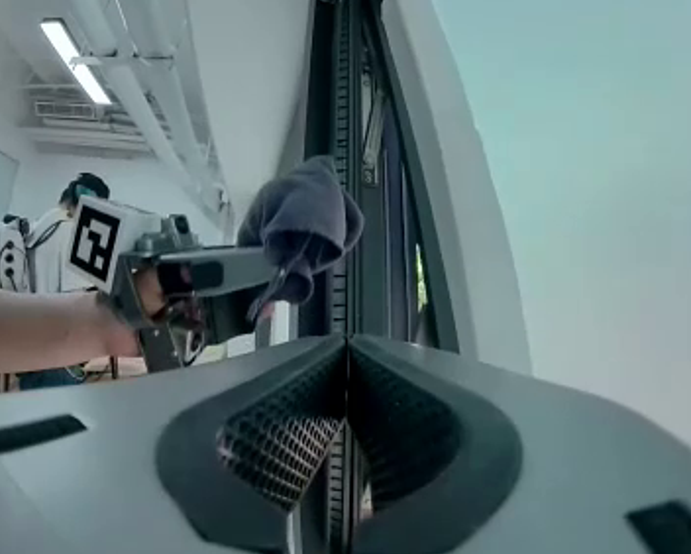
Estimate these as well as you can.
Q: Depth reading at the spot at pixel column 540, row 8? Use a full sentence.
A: The depth at the spot at pixel column 540, row 8 is 0.154 m.
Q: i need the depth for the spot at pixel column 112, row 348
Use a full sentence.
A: From the lens, the spot at pixel column 112, row 348 is about 0.240 m away.
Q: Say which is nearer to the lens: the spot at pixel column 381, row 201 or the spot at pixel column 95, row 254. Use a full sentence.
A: Comparing the spot at pixel column 381, row 201 and the spot at pixel column 95, row 254, the smaller distance from the camera belongs to the spot at pixel column 95, row 254.
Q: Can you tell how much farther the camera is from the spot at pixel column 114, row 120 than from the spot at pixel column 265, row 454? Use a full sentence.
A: Along the viewing axis, the spot at pixel column 114, row 120 lies beyond the spot at pixel column 265, row 454 by 2.453 m.
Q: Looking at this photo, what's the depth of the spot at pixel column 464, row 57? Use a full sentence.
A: The depth at the spot at pixel column 464, row 57 is 0.253 m.
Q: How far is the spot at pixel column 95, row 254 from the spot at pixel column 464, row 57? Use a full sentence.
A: The vector from the spot at pixel column 95, row 254 to the spot at pixel column 464, row 57 has a length of 0.409 m.
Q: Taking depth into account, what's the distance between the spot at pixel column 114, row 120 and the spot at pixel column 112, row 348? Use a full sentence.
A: The real-world distance between the spot at pixel column 114, row 120 and the spot at pixel column 112, row 348 is approximately 3.728 m.
